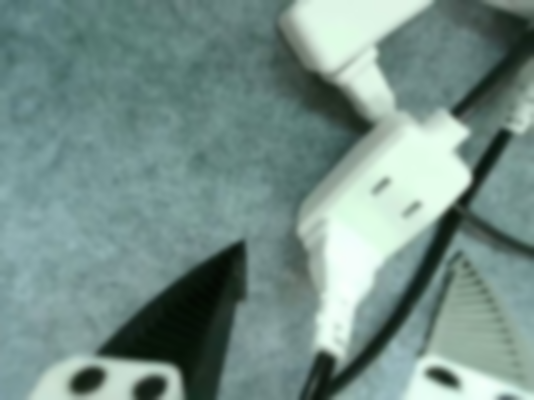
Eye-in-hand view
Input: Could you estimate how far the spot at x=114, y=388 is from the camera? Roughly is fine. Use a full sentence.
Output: The camera is separated from the spot at x=114, y=388 by 70mm.
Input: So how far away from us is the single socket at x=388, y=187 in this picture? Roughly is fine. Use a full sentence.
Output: Seen from the camera, the single socket at x=388, y=187 lies at a depth of 106mm.
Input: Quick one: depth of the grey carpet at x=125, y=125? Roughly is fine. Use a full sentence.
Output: The grey carpet at x=125, y=125 lies at roughly 123mm from the camera.
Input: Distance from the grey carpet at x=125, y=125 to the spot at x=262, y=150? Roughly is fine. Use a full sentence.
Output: The direct distance between the spot at x=262, y=150 and the grey carpet at x=125, y=125 works out to 45mm.
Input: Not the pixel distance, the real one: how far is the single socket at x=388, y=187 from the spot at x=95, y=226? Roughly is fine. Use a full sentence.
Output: The actual distance between the single socket at x=388, y=187 and the spot at x=95, y=226 is close to 96mm.
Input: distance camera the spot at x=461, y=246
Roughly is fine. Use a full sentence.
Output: From where the picture was taken, the spot at x=461, y=246 is about 141mm away.
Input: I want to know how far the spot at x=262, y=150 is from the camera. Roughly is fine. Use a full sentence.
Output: Along the camera's viewing axis, the spot at x=262, y=150 is 128mm out.
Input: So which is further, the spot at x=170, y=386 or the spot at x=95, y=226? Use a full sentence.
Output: Of the two, the spot at x=170, y=386 and the spot at x=95, y=226, the farther is the spot at x=95, y=226.
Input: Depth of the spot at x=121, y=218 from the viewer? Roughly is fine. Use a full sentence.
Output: The spot at x=121, y=218 sits 129mm from the camera.
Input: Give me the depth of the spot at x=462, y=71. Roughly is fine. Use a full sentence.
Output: The distance between the lens and the spot at x=462, y=71 is 129mm.
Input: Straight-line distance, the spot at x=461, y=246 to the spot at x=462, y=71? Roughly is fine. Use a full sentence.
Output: In the real scene, the spot at x=461, y=246 and the spot at x=462, y=71 are separated by 62mm, point to point.
